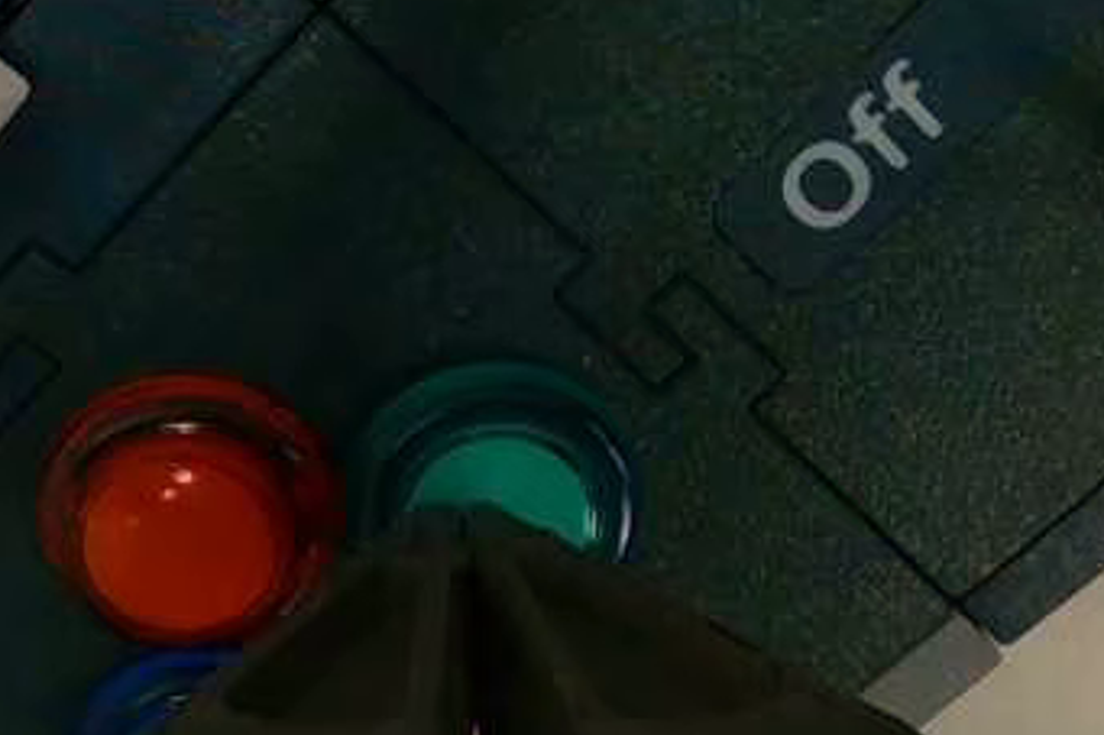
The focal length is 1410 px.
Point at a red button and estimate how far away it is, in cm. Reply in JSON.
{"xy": [186, 497], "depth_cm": 14.3}
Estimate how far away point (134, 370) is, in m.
0.146
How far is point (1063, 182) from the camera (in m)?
0.142
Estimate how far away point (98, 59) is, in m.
0.135
